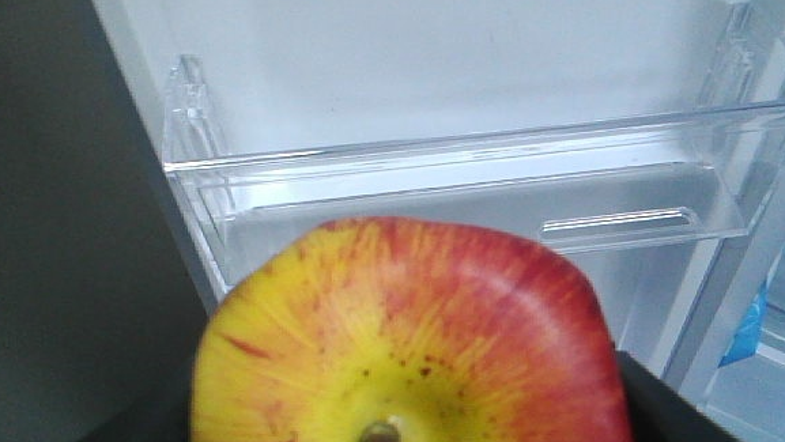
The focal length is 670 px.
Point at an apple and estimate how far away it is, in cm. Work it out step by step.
Pixel: (410, 405)
Edge pixels: (193, 396), (623, 396)
Apparent size = 623 - 193 = 430 px
Actual size: about 5.9 cm
Depth = focal length * actual size / apparent size = 670 * 5.9 / 430 = 9.2 cm
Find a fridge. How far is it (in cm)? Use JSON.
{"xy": [625, 95], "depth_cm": 38.2}
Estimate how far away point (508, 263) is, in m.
0.095
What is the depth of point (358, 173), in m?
0.375
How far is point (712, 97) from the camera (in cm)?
37.6
